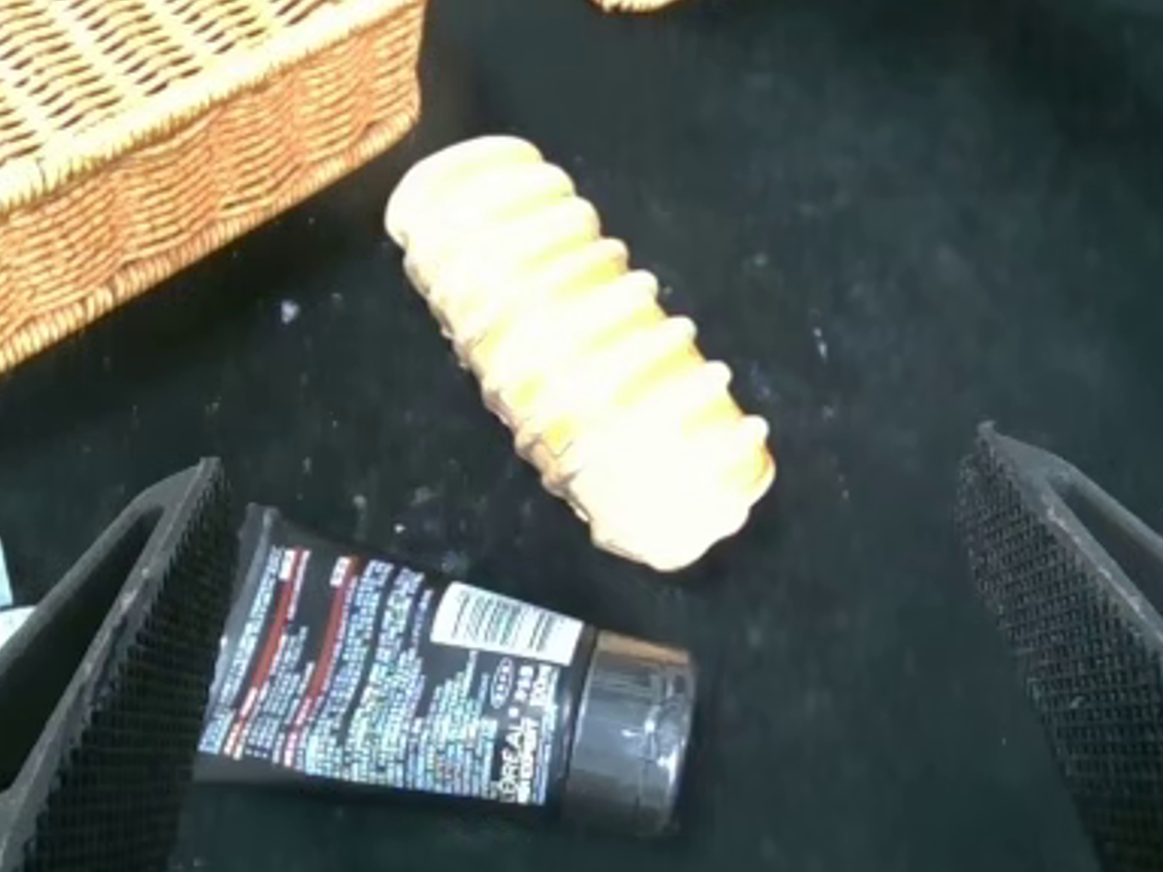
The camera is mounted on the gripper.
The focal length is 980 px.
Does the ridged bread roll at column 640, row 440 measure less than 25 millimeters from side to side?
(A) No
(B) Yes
A
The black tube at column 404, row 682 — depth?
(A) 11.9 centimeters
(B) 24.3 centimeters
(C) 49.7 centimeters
B
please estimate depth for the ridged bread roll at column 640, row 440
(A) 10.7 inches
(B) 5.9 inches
A
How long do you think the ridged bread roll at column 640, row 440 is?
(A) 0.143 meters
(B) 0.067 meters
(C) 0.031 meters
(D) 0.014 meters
A
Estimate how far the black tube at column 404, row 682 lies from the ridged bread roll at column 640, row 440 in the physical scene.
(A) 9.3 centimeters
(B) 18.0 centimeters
A
